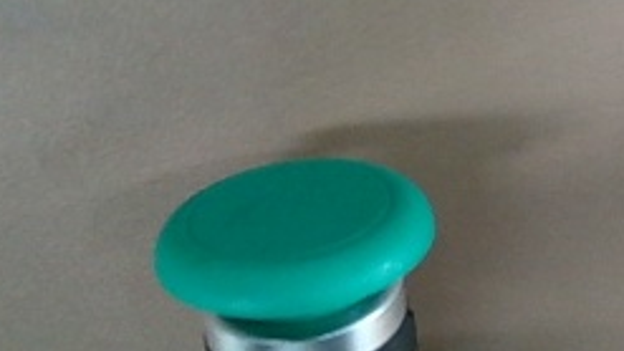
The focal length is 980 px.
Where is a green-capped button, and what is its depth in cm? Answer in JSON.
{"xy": [294, 241], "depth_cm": 12.9}
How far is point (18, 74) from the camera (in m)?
0.16
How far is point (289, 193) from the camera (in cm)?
14.0
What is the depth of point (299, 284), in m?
0.12
